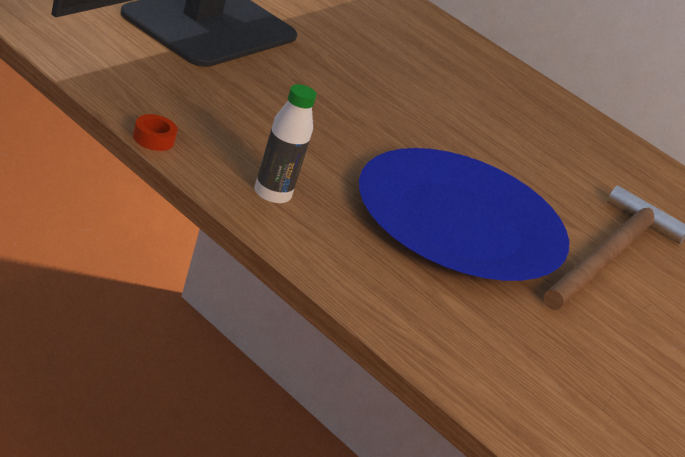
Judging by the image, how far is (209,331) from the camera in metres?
2.655

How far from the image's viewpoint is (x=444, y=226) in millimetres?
1511

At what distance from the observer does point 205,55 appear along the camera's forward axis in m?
1.679

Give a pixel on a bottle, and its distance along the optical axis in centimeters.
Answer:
[287, 146], 141.2 centimeters

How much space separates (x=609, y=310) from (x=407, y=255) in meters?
0.248

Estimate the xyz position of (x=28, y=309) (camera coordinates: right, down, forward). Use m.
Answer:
(-0.639, 0.165, 2.551)

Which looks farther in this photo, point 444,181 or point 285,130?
point 444,181

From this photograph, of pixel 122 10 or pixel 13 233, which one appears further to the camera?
pixel 13 233

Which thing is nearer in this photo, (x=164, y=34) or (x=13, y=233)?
(x=164, y=34)

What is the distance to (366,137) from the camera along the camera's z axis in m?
1.642

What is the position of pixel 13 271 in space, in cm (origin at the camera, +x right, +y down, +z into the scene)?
(-69.0, 9.1, 263.4)

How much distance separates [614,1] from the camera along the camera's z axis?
6.079ft

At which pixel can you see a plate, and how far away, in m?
(464, 214), 1.545 m

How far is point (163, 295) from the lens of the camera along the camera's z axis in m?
2.710

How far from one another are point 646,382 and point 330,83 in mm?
624

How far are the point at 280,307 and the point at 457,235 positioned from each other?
3.481 feet

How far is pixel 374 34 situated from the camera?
190.9 centimetres

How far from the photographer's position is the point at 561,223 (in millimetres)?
1564

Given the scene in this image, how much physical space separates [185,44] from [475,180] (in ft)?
1.415
